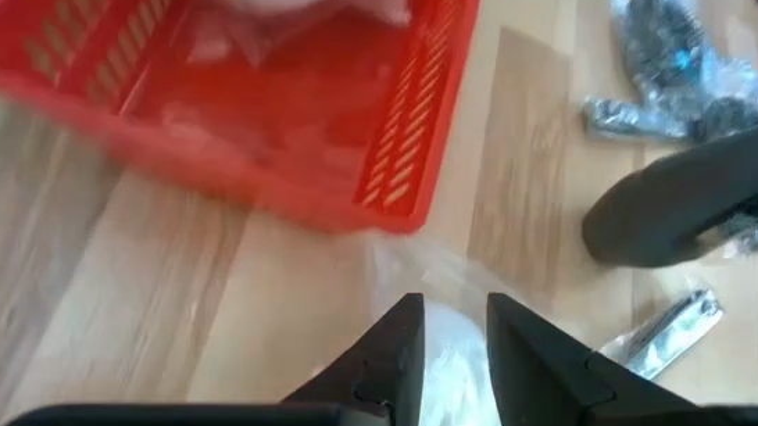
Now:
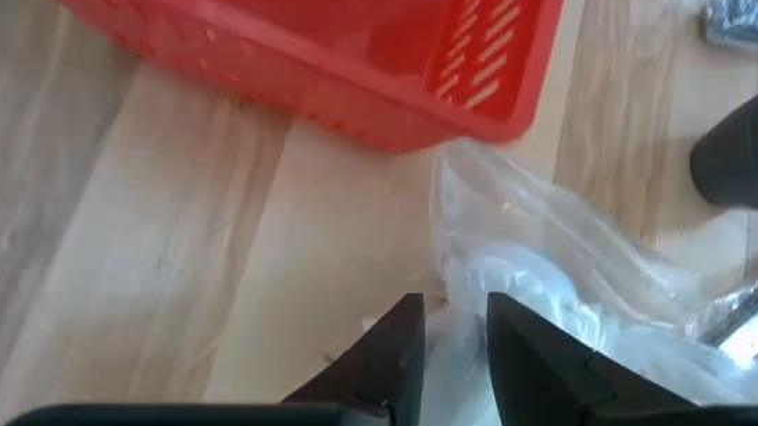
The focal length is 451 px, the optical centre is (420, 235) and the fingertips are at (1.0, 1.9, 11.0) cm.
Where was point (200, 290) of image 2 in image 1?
[171, 352]
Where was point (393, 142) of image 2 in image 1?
[331, 227]
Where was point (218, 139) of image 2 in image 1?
[189, 226]
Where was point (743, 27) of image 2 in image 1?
[615, 122]
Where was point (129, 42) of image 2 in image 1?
[120, 155]
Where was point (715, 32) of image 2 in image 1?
[594, 127]
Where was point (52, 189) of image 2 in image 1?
[46, 272]
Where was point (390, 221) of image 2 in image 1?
[332, 288]
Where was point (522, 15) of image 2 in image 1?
[424, 136]
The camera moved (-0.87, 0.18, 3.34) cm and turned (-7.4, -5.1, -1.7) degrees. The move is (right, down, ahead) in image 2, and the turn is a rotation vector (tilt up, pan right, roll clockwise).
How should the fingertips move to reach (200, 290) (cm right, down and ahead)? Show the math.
In image 1: (171, 352)
Lens distortion: small
Without the rotation = (171, 352) rotated by (7.4, 5.1, 1.7) degrees = (224, 282)
Disparity in x = 224 − 200 = 24 px
Pixels from centre = 224 − 420 = -196 px
Depth = (focal length × move right − pixels from centre × move ahead) ÷ disparity = (451 × (-0.87) − (-196) × 3.34) ÷ 24 = (-392.37 − (-654.64)) ÷ 24 = 262.27 ÷ 24 = 10.9 cm
Right of the camera = (x − centre x) × depth ÷ focal length = (200 − 420) × 10.9 ÷ 451 = -5.3 cm
Down from the camera = (y − centre y) × depth ÷ focal length = (290 − 235) × 10.9 ÷ 451 = 1.3 cm
From the fingertips = (right, down, depth) − fingertips = (-5.3, 1.3, 10.9) − (1.0, 1.9, 11.0) = (-6.3, -0.6, -0.1) cm
Would closing now pinch that exact spot? no
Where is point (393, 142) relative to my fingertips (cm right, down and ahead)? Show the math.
In image 1: (331, 227)
Lens distortion: small
Without the rotation = (331, 227) rotated by (7.4, 5.1, 1.7) degrees = (373, 167)
Disparity in y = 167 − 142 = 25 px
Pixels from centre = 167 − 235 = -68 px
Depth = (focal length × move down − pixels from centre × move ahead) ÷ disparity = (451 × 0.18 − (-68) × 3.34) ÷ 25 = (81.18 − (-227.12)) ÷ 25 = 308.3 ÷ 25 = 12.3 cm
Right of the camera = (x − centre x) × depth ÷ focal length = (393 − 420) × 12.3 ÷ 451 = -0.7 cm
Down from the camera = (y − centre y) × depth ÷ focal length = (142 − 235) × 12.3 ÷ 451 = -2.5 cm
From the fingertips = (right, down, depth) − fingertips = (-0.7, -2.5, 12.3) − (1.0, 1.9, 11.0) = (-1.7, -4.4, 1.3) cm
Would closing now pinch that exact spot? no
